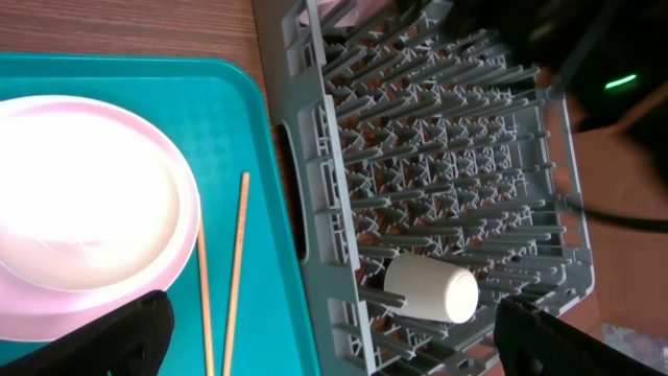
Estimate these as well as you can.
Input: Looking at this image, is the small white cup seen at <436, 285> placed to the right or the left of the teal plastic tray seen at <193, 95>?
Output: Right
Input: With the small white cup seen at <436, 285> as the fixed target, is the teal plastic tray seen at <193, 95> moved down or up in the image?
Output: Down
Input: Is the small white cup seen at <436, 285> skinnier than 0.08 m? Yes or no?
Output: Yes
